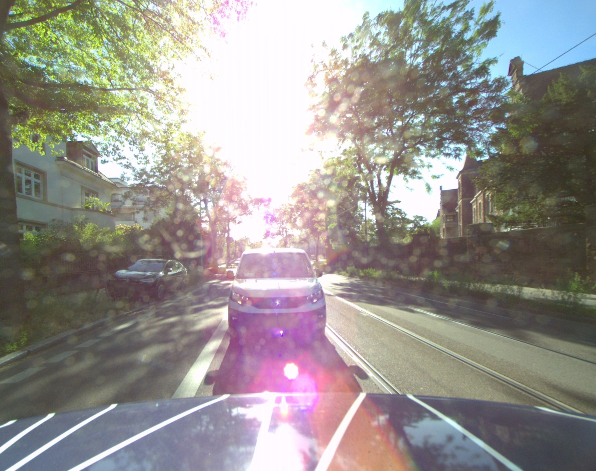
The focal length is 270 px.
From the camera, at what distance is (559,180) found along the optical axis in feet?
44.2

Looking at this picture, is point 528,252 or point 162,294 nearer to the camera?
point 162,294

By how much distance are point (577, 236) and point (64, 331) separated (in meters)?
15.0

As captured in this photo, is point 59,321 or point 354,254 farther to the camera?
point 354,254

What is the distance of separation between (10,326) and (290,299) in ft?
18.2

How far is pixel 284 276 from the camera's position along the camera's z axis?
248 inches

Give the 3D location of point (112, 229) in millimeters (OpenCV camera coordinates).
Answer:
(-15030, -494, 20149)

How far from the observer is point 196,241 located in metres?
29.3

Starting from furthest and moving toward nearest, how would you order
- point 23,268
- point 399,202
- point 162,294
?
point 399,202, point 23,268, point 162,294

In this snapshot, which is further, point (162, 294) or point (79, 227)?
point (79, 227)

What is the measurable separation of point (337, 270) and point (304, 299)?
824 inches

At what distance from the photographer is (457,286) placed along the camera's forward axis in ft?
33.2

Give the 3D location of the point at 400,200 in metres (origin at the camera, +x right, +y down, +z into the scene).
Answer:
(16.03, -5.33, 45.03)

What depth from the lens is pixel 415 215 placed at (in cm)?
7952

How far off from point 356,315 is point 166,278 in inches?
300

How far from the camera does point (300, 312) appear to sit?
4173mm

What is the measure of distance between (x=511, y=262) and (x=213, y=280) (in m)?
18.0

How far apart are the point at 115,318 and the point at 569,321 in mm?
11326

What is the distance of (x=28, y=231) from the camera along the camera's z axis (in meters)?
14.2

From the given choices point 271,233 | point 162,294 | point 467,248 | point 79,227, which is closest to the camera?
point 162,294

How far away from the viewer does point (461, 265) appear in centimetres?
1460

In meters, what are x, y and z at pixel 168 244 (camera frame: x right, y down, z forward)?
(-13.30, 0.88, 25.87)

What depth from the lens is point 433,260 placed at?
16.9m
